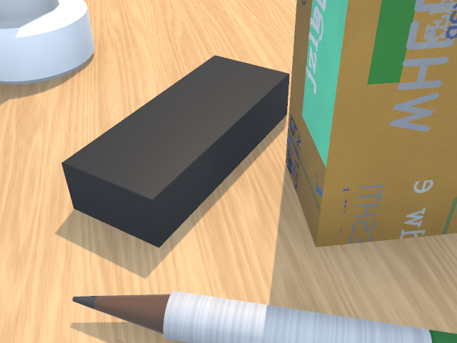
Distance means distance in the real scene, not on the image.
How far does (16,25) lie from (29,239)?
0.148m

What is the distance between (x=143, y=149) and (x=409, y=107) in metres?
0.104

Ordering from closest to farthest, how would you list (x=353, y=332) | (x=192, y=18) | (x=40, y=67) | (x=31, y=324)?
(x=353, y=332) < (x=31, y=324) < (x=40, y=67) < (x=192, y=18)

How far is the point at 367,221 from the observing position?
19.0cm

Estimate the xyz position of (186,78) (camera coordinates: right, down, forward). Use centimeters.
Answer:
(-2.2, -4.7, 25.5)

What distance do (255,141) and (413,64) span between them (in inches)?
4.22

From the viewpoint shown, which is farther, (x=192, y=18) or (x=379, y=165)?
(x=192, y=18)

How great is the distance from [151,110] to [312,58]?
0.086m

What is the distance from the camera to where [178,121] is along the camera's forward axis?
223 millimetres

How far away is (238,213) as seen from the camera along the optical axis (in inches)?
8.34

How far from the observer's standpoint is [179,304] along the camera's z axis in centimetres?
15.7

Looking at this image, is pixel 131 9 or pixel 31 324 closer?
pixel 31 324

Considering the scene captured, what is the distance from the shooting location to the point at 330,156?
16.8cm

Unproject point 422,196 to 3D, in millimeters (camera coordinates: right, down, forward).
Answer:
(71, 9, 185)

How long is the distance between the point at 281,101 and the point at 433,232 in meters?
0.102

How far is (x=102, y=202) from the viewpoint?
0.200 meters

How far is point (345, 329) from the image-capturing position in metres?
0.149

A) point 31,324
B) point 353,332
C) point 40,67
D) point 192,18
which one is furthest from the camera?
point 192,18

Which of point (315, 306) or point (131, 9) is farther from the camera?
point (131, 9)

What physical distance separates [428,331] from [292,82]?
11.0 centimetres

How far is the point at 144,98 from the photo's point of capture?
0.291 metres

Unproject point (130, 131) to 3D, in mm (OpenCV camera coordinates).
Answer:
(-42, -17, 217)

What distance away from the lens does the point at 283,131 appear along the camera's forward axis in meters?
0.261
